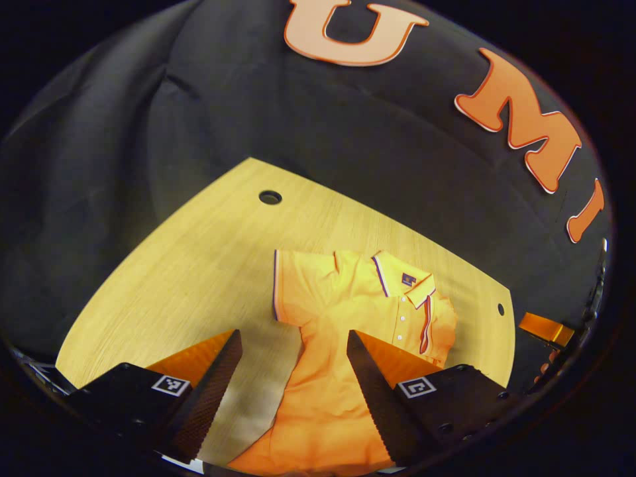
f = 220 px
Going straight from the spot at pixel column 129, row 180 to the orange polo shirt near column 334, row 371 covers 70.1 cm.
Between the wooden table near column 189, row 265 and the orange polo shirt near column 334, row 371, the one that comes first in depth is the orange polo shirt.
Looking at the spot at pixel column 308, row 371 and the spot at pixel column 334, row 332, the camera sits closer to the spot at pixel column 308, row 371.
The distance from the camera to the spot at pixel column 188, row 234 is 34.5 cm.
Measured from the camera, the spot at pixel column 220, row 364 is 8.9 cm away.
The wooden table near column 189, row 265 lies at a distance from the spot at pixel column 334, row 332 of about 26.8 cm.
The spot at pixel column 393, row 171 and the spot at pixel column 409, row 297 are 32.8 cm apart.
